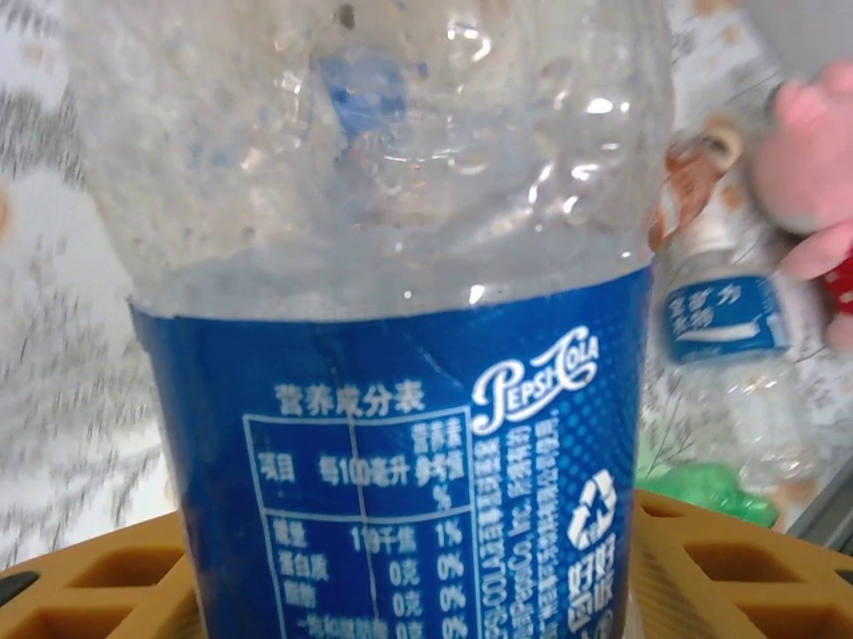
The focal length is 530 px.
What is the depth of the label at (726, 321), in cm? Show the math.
Actual span ≈ 4.4 cm
Edges: (721, 279), (730, 354)
Span in pixels = √((730 - 721)² + (354 - 279)²) = 76 px
Depth = focal length · actual span / span in pixels = 530 · 4.4 / 76 = 30.7 cm
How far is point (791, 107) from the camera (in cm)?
36.7
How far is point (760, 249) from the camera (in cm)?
40.7
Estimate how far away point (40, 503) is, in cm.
21.6
